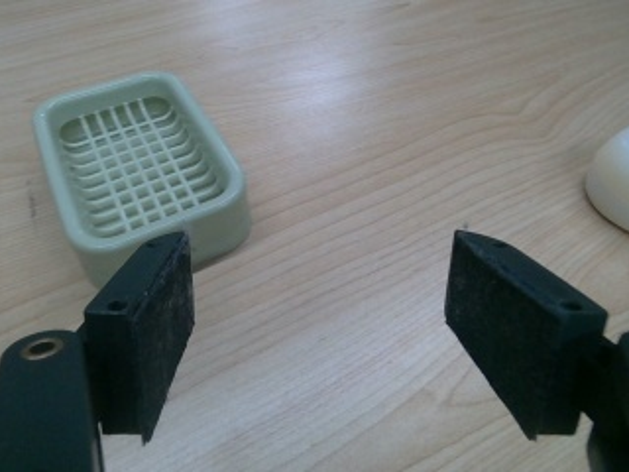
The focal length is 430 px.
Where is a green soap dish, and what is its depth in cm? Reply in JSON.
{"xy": [140, 164], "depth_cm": 22.8}
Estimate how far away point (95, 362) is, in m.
0.070
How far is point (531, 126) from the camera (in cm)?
27.6
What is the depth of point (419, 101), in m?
0.291
